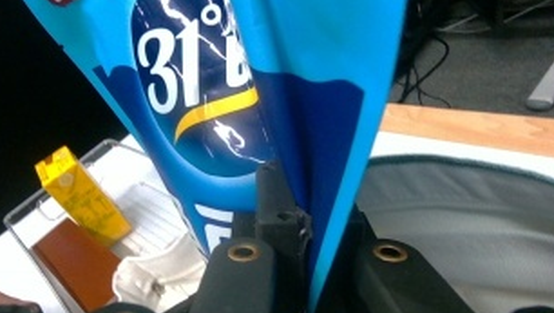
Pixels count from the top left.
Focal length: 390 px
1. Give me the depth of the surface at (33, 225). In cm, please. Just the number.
54.8
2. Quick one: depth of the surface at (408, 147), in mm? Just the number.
411
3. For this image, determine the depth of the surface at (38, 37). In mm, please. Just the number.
1084
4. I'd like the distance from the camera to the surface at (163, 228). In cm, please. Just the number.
44.5
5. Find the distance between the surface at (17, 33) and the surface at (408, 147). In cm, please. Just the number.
111.1
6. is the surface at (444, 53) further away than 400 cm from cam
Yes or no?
no
